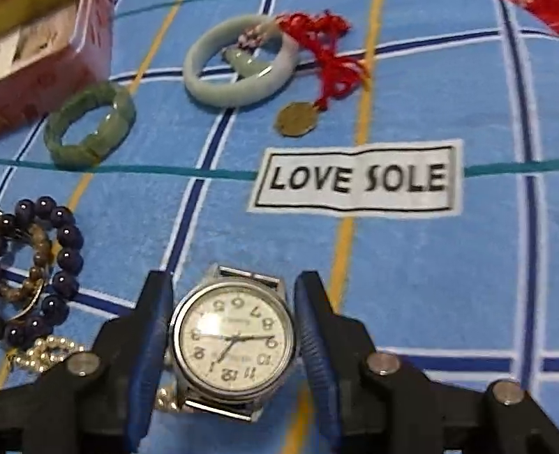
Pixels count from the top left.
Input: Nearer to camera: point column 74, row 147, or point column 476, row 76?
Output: Point column 476, row 76.
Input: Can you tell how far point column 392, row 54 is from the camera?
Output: 210 mm.
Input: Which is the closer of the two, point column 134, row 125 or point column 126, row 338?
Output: Point column 126, row 338.
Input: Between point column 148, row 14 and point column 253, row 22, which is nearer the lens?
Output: Point column 253, row 22.
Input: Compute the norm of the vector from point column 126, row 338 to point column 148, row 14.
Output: 300 mm.
